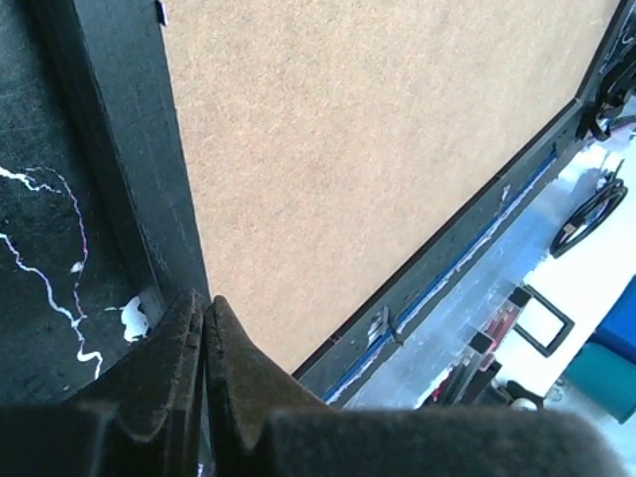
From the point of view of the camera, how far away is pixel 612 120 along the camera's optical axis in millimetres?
580

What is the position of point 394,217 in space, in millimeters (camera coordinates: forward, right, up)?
(273, 33, 9)

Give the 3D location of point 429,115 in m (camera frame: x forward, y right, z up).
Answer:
(0.235, 0.041, 0.047)

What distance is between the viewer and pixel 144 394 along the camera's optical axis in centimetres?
7.9

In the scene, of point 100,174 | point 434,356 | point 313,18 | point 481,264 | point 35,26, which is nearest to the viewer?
point 35,26

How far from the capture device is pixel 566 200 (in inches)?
31.57

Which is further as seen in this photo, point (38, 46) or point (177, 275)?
point (177, 275)

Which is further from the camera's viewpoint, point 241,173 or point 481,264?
point 481,264

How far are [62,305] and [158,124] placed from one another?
2.29 inches

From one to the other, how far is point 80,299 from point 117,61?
71 mm

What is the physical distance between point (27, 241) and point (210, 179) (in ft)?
0.156

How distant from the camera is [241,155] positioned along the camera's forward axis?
0.491ft

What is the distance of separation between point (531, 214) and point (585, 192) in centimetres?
31.2

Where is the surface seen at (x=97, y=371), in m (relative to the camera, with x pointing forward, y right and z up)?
(0.167, -0.066, -0.040)

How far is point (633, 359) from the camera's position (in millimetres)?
2625

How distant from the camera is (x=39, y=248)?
0.397 ft

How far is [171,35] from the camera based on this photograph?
0.109 metres

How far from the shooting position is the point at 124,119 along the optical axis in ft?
0.339

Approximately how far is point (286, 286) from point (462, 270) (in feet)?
1.049

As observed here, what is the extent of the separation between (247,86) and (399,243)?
184 millimetres

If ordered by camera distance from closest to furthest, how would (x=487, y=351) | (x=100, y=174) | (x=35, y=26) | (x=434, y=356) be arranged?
1. (x=35, y=26)
2. (x=100, y=174)
3. (x=434, y=356)
4. (x=487, y=351)

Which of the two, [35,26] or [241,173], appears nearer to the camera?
[35,26]

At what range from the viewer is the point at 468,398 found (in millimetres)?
1161
